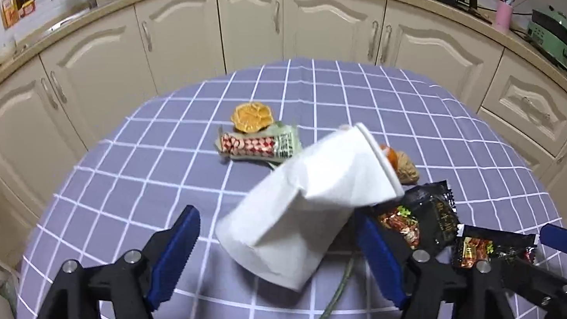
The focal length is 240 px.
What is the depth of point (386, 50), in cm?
69.9
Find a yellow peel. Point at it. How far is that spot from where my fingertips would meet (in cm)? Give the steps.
Where the fingertips would meet: pixel (274, 207), depth ≈ 13.1 cm
Yellow peel: pixel (252, 117), depth ≈ 21.4 cm
Ahead = object depth − fingertip depth = 21.4 − 13.1 = 8.3 cm
Right of the fingertips ≈ -2.0 cm
Down from the fingertips ≈ -5.9 cm
Straight-line distance = √(ahead² + right² + down²) = √(8.3² + (-2.0)² + (-5.9)²) = 10.4 cm
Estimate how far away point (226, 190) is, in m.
0.171
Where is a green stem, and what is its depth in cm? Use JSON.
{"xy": [328, 309], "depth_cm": 11.0}
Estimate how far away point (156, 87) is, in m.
0.996
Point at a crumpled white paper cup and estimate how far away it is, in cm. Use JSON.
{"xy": [305, 204], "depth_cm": 9.4}
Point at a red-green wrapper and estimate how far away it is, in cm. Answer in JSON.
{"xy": [258, 145], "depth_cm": 18.7}
